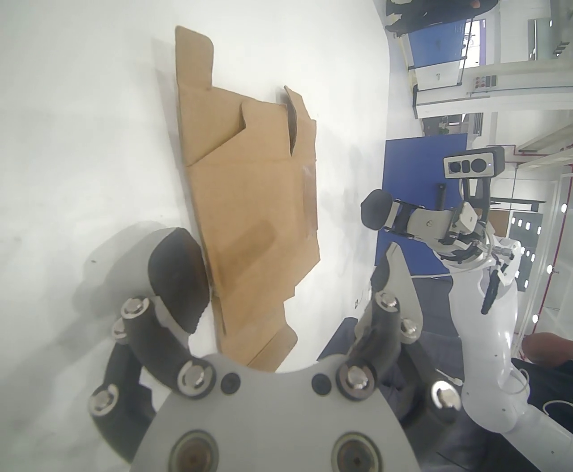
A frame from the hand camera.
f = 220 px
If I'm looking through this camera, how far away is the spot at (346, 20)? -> 26.6 centimeters or so.
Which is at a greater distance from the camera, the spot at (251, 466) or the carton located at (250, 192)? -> My answer is the carton located at (250, 192).
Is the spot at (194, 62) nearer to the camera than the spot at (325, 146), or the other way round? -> The spot at (194, 62) is closer to the camera.
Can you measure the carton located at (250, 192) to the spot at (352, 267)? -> approx 35.3 centimeters
